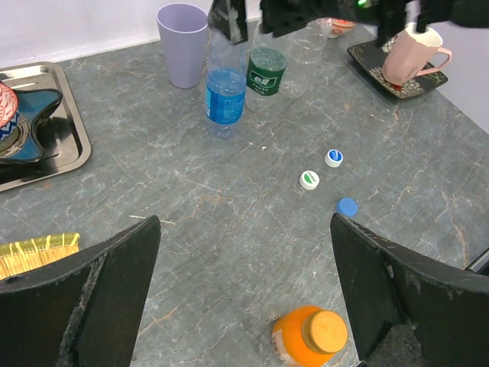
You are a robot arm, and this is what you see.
Moving a pointer leftward across the image, is the bottle at (x=226, y=68) reached after the cap at (x=309, y=180)?
Yes
If I tell you to grab whichever is farther right in the image, which do you take, the bottle at (x=226, y=68) or the cap at (x=309, y=180)?
The cap
